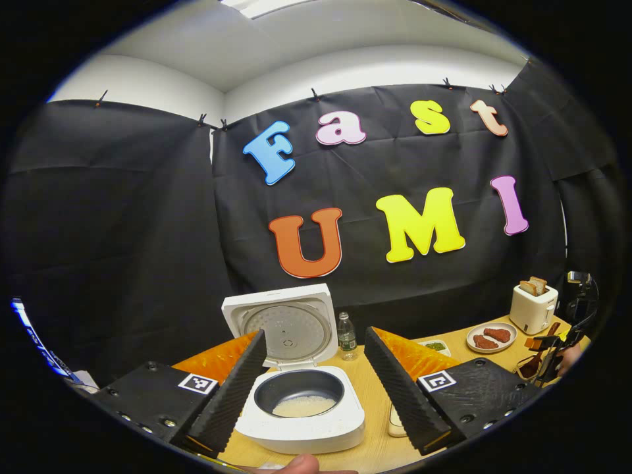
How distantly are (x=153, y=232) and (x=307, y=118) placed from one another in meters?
0.899

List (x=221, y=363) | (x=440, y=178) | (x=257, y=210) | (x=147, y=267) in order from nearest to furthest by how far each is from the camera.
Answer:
1. (x=221, y=363)
2. (x=147, y=267)
3. (x=440, y=178)
4. (x=257, y=210)

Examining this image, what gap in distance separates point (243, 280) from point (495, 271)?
1112 millimetres

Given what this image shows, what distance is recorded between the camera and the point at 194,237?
79.4 centimetres

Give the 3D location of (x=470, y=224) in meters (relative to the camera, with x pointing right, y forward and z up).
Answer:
(0.615, 0.673, 0.060)

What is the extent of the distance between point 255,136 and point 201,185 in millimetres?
393

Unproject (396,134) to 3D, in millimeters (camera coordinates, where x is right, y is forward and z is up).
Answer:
(349, 768, 508)

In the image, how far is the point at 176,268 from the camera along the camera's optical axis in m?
0.693

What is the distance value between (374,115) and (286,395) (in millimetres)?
1244

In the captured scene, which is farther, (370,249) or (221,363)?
(370,249)

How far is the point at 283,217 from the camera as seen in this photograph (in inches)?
34.40

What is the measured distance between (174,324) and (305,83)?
1.609m

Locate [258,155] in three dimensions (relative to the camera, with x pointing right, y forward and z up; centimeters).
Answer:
(-28.0, 92.2, 45.1)

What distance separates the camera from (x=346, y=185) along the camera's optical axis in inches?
32.20

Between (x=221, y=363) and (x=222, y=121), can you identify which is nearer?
(x=221, y=363)

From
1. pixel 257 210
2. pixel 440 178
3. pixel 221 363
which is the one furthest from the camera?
pixel 257 210

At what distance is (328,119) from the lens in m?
0.851

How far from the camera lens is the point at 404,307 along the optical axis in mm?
727

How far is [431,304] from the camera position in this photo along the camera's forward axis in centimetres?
70.6

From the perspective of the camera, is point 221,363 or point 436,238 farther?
point 436,238

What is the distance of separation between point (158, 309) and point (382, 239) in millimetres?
919

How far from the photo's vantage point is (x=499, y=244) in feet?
2.049

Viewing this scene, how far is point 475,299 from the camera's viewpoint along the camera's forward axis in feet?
2.175
